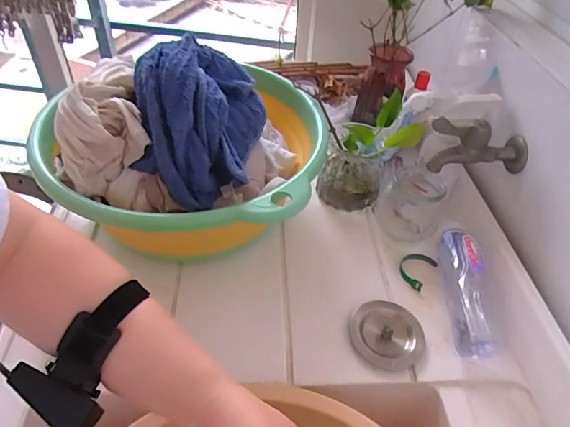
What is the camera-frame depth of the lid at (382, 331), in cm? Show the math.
Edge pixels: (349, 336), (424, 336)
Real size parallel to the image plane ≈ 8.7 cm
Size in pixels = 424 - 349 = 75 px
Focal length ≈ 420 px
Distance from the camera = focal length * real size / size in pixels = 420 * 8.7 / 75 = 48.7 cm
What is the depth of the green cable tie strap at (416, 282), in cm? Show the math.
Edge pixels: (431, 257), (411, 288)
Real size parallel to the image plane ≈ 4.9 cm
Size in pixels = sqrt((431 - 411)^2 + (288 - 257)^2) = 37 px
Distance from the camera = focal length * real size / size in pixels = 420 * 4.9 / 37 = 55.6 cm
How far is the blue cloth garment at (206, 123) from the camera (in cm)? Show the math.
Edge pixels: (191, 35), (191, 212)
Real size parallel to the image plane ≈ 19.5 cm
Size in pixels = 212 - 35 = 177 px
Distance from the camera = focal length * real size / size in pixels = 420 * 19.5 / 177 = 46.3 cm
